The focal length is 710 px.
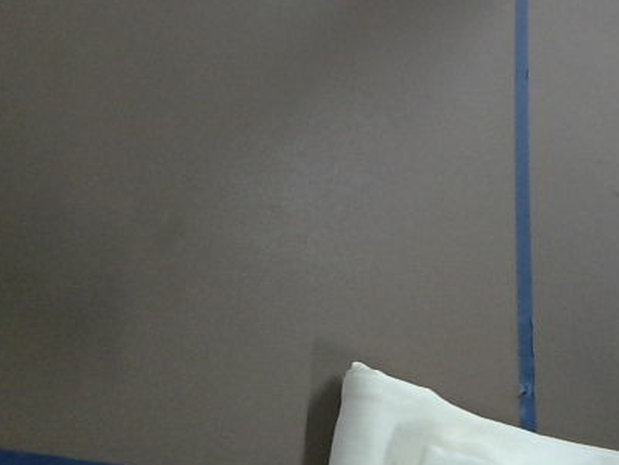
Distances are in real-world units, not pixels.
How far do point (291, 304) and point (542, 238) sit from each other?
153 mm

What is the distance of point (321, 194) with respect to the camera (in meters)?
0.307

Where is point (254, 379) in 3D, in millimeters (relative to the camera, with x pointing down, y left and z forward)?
(54, 20, 269)

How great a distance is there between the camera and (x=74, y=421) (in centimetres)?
23.7

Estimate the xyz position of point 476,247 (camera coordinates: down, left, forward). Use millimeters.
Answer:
(7, -80, 340)

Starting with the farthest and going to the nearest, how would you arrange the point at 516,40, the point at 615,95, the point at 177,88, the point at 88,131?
the point at 615,95 > the point at 516,40 > the point at 177,88 > the point at 88,131

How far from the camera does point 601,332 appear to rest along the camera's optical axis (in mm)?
364

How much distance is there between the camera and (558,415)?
333mm

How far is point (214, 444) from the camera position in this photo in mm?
255

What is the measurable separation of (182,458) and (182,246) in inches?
2.92

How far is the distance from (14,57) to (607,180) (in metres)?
0.315

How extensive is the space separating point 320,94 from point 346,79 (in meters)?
0.018

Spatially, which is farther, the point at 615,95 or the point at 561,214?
the point at 615,95

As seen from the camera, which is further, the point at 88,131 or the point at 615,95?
the point at 615,95

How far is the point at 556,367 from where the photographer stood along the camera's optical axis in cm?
34.2

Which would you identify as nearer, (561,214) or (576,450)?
(576,450)

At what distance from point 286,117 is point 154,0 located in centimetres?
7.2

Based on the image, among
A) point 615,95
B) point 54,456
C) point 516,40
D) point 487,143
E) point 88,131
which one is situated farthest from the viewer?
point 615,95

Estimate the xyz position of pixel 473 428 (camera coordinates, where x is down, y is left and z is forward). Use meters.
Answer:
(0.082, -0.069, 0.300)

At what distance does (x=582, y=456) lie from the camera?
0.325 m

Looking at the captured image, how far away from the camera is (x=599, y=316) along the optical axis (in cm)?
36.7

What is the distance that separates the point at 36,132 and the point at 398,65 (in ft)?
0.574

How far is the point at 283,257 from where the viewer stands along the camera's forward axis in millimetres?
289
